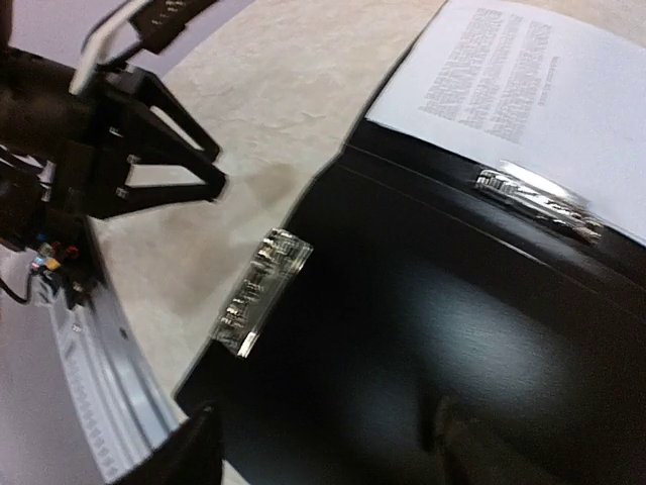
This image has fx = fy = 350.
required vertical TCP shift to the metal clip seen at 512,184, wrist frame: up 1.3 inches
end effector approach offset of the metal clip seen at 512,184: 5.8 inches
left/right shift for the metal clip seen at 512,184: right 5.1 inches
